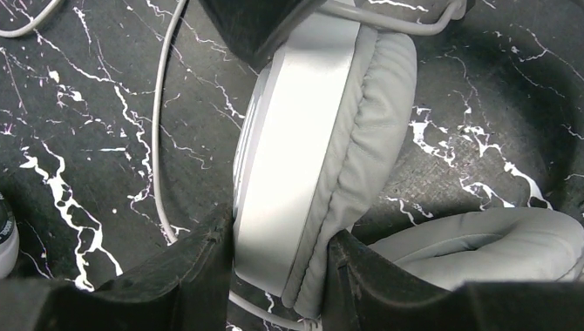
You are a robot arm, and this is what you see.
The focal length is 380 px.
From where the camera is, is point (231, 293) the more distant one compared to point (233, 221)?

yes

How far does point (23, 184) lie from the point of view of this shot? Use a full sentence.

From where the picture was taken, point (23, 184) is about 25.3 cm away.

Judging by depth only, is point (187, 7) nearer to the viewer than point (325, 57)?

no

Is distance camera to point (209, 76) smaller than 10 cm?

no

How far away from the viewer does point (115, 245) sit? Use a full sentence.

The estimated depth of point (115, 245) from the camera is 24.8 cm.

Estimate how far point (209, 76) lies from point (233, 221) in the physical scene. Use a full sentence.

The direct distance between point (233, 221) and point (209, 76) works out to 13.9 cm.

